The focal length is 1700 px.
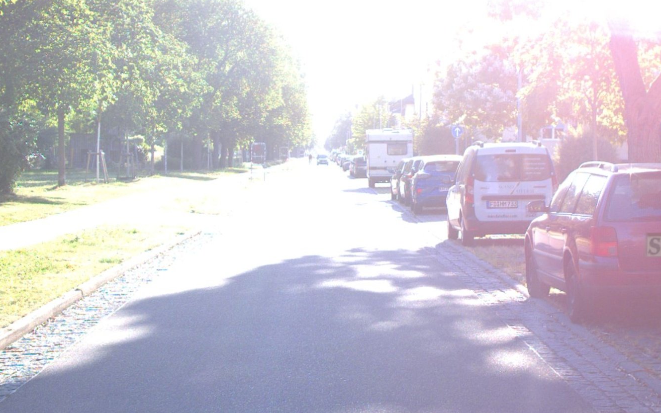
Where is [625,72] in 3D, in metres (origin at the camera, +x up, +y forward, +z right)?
(4.17, 53.20, 9.25)

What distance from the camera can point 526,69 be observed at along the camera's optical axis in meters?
62.5

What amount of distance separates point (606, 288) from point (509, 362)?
2.21 m

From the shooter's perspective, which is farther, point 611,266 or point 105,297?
point 105,297

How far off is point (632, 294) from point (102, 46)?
111 ft

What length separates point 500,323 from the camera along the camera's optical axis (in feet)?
53.0

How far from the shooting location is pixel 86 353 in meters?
13.6

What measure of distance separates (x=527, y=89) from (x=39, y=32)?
77.7ft

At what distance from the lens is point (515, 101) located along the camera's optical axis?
61.7 m

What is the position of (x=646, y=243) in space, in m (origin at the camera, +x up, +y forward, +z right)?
(-0.32, 15.04, 2.80)

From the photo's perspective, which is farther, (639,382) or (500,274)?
(500,274)

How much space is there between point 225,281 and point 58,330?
553 centimetres

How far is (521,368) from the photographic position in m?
12.9

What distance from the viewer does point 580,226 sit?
52.9 feet

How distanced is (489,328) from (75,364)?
436 cm

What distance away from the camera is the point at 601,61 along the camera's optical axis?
2111 inches

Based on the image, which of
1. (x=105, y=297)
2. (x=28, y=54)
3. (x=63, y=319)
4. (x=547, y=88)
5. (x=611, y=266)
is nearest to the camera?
(x=611, y=266)

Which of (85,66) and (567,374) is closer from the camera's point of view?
(567,374)

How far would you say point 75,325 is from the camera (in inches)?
622

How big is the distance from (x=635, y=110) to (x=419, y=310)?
127 ft

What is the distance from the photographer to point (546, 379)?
1227 cm

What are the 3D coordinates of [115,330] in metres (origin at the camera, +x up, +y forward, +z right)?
(-1.11, 15.33, -1.93)

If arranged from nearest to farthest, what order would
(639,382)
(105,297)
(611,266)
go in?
(639,382)
(611,266)
(105,297)
